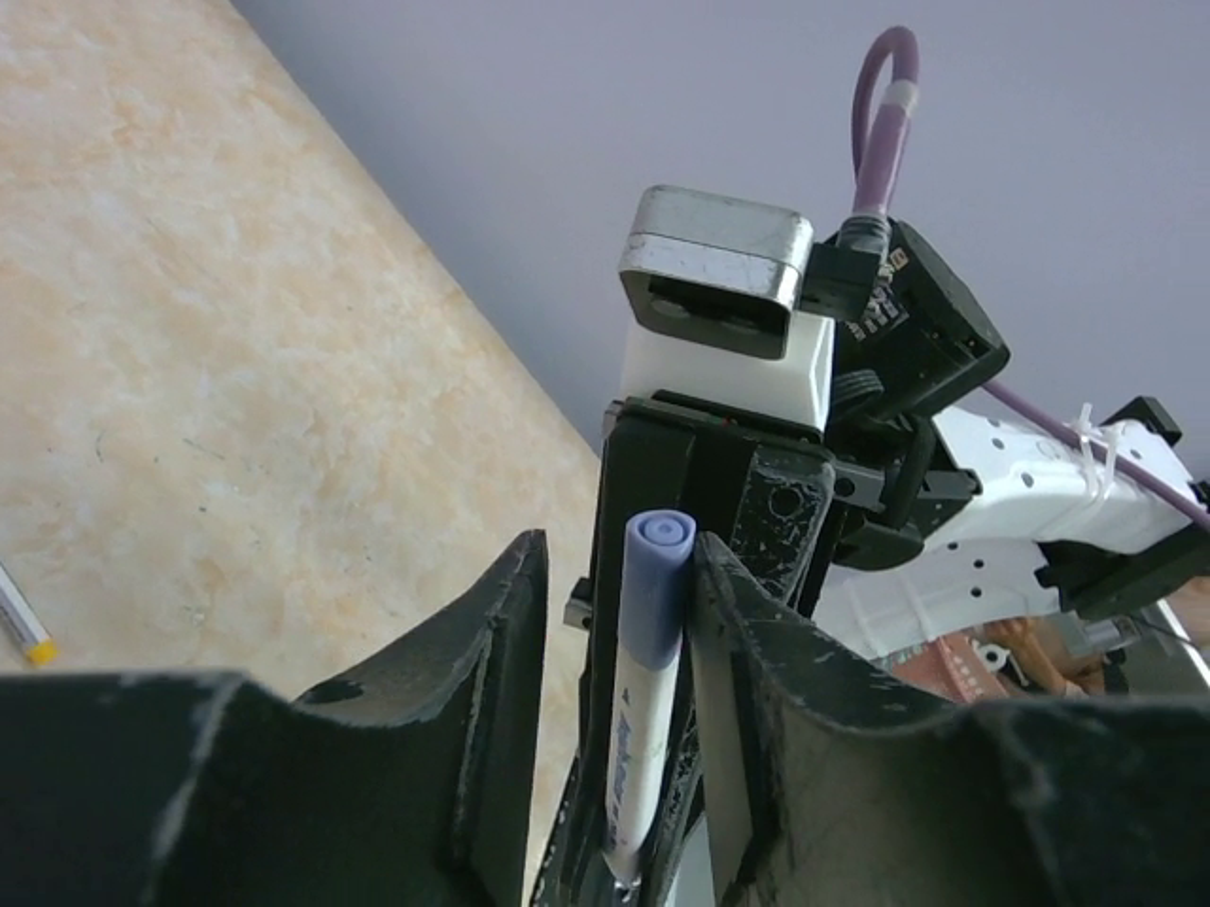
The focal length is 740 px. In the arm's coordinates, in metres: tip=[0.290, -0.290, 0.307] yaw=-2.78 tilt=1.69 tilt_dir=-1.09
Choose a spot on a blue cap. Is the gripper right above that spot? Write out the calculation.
Blue cap: pixel (656, 552)
Spot straight below the gripper: (61, 902)
Gap right in the image ≈ -0.007 m, ignoring height (the point only appears right of the landing spot because of the viewpoint)
Gap up in the image ≈ -0.016 m, ignoring height (the point only appears above the landing spot because of the viewpoint)
Image right, in the arm's axes = (cos(yaw), sin(yaw)) = (cos(-2.78), sin(-2.78)) = (-0.935, -0.354)
Image up, in the arm's axes = (-sin(yaw), cos(yaw)) = (0.354, -0.935)
Move = gap right × image right + gap up × image up = -0.007 × (-0.935, -0.354) + (-0.016) × (0.354, -0.935) = (0.001, 0.017) m
New position = tip + move = (0.290, -0.290) + (0.001, 0.017) = (0.291, -0.273) m
Length of the move = √(0.001² + 0.017²) = 0.017 m
Lined up (within 0.02 m)? 0.017 < 0.02, so yes
